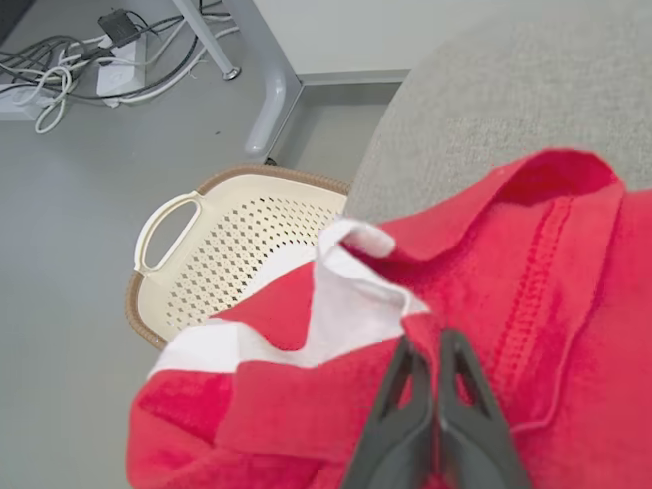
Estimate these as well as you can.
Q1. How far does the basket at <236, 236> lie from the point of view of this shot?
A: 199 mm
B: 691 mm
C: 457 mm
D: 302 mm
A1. B

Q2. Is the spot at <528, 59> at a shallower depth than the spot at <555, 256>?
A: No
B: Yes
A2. A

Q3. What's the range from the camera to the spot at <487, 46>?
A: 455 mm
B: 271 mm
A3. B

